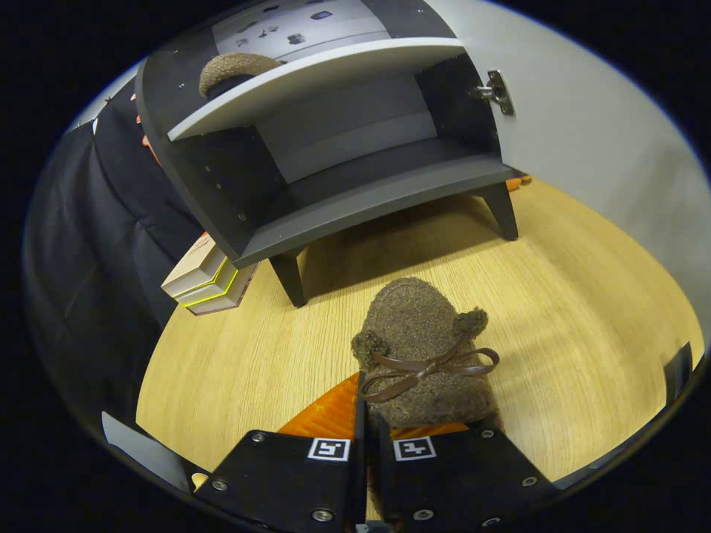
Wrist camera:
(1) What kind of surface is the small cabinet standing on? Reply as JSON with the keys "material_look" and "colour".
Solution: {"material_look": "wood grain", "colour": "light yellowish brown"}
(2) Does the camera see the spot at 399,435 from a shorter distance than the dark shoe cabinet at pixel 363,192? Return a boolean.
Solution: True
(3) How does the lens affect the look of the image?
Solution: Fisheye distortion with dark corners
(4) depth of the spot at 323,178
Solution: 41 cm.
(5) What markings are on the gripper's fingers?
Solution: Black and white square markers
